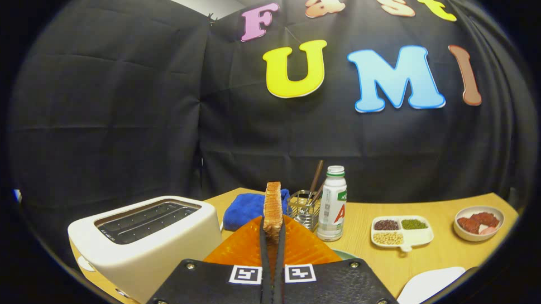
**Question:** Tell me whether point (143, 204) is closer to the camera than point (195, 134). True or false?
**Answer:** true

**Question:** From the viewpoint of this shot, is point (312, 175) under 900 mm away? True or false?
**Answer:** true

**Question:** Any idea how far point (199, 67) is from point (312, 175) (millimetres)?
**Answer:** 1018 mm

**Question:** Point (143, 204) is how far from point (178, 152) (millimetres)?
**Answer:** 823 mm

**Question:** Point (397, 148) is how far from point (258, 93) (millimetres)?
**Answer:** 654 mm

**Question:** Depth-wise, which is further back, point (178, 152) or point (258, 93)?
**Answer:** point (178, 152)

